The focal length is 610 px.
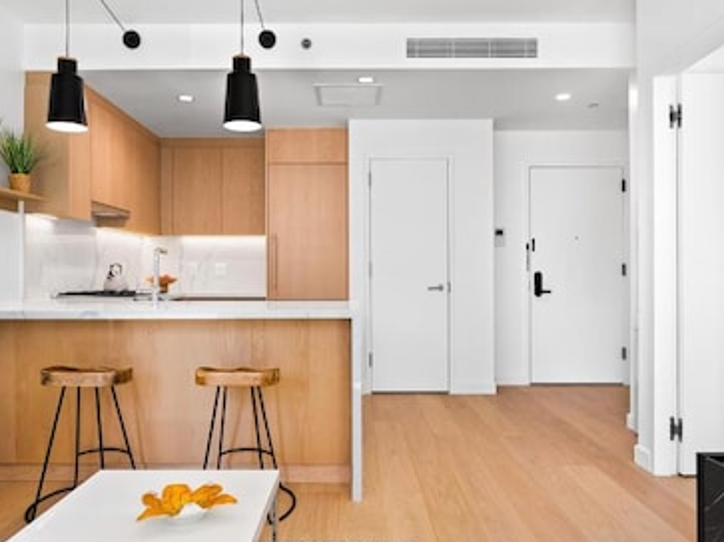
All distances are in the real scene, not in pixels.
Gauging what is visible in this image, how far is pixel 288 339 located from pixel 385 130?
2.94m

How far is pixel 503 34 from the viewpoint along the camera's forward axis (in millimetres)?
4156

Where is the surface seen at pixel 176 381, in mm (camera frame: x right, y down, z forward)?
(-986, 587, 3178)

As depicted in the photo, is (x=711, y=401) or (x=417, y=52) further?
(x=417, y=52)

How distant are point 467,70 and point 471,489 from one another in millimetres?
2729

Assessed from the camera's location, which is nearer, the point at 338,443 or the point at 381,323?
the point at 338,443

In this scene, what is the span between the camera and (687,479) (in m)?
3.27

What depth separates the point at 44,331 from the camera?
10.2 feet

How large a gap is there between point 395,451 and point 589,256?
10.3ft

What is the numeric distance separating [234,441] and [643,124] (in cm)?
280

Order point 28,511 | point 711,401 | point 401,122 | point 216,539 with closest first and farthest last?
1. point 216,539
2. point 28,511
3. point 711,401
4. point 401,122

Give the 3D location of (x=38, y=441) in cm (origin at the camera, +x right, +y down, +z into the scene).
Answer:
(-170, 90, 313)

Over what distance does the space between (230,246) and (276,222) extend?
1.02 m

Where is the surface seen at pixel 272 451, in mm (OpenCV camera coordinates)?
(-464, 928, 3094)

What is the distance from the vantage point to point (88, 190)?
4.38 meters

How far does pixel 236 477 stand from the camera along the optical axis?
1.99 meters

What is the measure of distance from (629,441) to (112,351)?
3.25 m

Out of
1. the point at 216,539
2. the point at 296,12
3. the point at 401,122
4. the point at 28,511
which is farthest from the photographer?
the point at 401,122

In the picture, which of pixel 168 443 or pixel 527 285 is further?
pixel 527 285

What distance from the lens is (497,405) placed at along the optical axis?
506cm

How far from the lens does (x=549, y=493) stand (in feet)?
10.0

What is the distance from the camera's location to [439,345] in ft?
18.3

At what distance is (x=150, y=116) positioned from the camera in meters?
5.26
